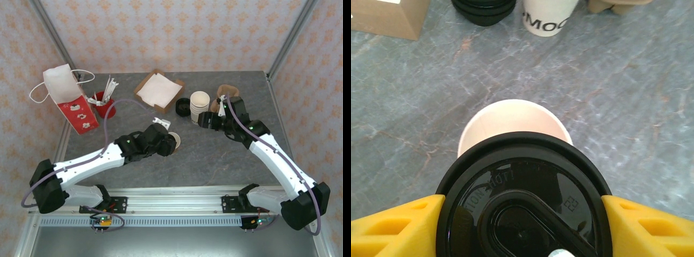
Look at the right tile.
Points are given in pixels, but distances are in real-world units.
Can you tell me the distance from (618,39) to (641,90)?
0.284 ft

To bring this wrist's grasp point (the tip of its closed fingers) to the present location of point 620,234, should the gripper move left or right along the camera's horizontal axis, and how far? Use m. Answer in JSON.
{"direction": "right", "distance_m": 0.034}

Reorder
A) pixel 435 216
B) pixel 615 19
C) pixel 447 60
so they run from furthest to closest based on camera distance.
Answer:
pixel 615 19
pixel 447 60
pixel 435 216

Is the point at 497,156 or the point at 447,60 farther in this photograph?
the point at 447,60

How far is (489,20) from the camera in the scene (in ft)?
0.904

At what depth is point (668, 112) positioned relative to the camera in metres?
0.288

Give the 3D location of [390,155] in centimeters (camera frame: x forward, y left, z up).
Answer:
(23.4, 14.5, -3.0)

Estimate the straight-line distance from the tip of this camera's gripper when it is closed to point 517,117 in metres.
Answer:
0.092

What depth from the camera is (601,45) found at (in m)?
0.307

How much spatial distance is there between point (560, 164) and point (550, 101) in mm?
192

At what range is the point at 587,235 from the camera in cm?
8.3

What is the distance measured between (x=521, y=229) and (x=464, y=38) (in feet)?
0.883

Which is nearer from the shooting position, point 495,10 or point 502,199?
point 502,199

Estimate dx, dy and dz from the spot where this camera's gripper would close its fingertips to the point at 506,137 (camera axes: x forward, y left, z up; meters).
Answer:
(0.005, 0.007, 0.031)

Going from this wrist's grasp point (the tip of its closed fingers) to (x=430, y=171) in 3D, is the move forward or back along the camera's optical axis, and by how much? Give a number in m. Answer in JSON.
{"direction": "forward", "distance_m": 0.141}

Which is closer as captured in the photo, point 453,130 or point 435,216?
point 435,216

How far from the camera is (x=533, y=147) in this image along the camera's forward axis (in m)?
0.092

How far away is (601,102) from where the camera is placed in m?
0.281

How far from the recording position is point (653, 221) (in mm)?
70

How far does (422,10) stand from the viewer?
274mm

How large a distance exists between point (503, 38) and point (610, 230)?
0.274m

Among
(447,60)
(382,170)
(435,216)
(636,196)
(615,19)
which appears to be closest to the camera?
(435,216)

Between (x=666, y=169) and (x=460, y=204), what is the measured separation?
0.914 feet

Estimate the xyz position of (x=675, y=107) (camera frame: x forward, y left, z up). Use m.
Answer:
(0.292, -0.218, 0.030)

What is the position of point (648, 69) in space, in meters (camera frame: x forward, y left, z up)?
(0.305, -0.189, 0.087)

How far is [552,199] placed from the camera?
8.7 cm
